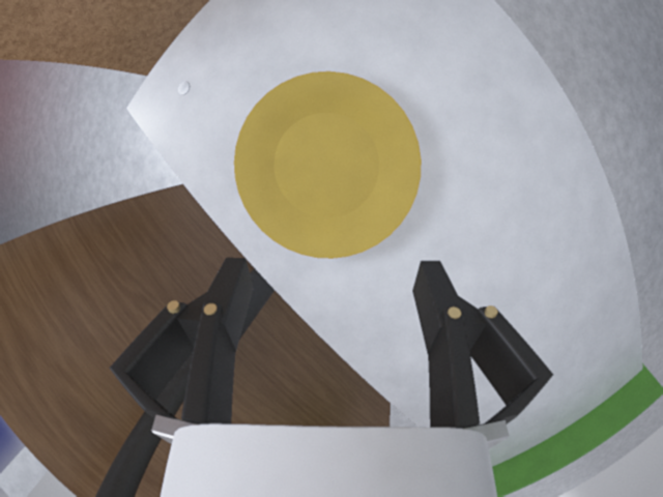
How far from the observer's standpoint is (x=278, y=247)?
43.4 centimetres

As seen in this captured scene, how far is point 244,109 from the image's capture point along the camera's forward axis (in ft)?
1.219

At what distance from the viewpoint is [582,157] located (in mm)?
309

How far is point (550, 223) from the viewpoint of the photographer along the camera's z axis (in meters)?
0.352

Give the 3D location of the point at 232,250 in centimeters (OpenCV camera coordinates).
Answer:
(-34.2, 0.5, 96.8)

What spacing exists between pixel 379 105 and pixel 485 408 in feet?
1.954

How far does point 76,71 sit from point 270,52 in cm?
198.0

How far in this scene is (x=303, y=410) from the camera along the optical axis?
2.442 feet

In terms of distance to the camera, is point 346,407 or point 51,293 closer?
point 51,293

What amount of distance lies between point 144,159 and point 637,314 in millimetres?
1949

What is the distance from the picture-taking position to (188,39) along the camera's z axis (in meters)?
0.342

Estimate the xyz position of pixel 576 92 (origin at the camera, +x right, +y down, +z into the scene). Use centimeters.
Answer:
(108.1, -68.8, 82.7)

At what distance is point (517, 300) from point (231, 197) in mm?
481

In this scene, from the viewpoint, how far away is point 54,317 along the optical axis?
0.357m

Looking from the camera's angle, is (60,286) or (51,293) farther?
(60,286)

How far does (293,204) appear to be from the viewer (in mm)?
404

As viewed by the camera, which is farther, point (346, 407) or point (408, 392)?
point (346, 407)
